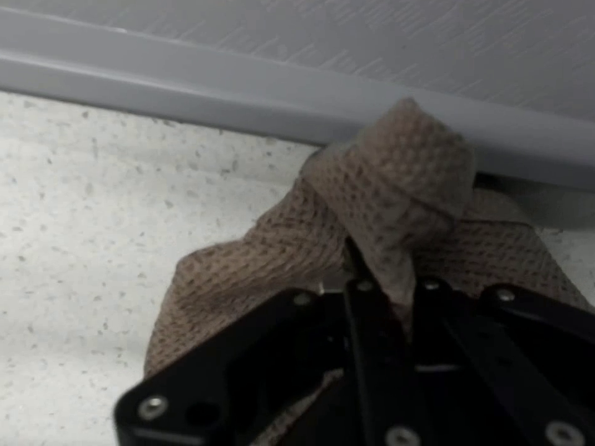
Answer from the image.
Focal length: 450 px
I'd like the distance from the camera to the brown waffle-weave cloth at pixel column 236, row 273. Estimated at 15 centimeters.
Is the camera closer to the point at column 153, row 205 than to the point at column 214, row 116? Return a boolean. false
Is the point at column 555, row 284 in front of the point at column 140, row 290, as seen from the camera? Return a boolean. true
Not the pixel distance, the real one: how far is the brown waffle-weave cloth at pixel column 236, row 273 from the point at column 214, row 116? Somewhere around 5 centimeters.
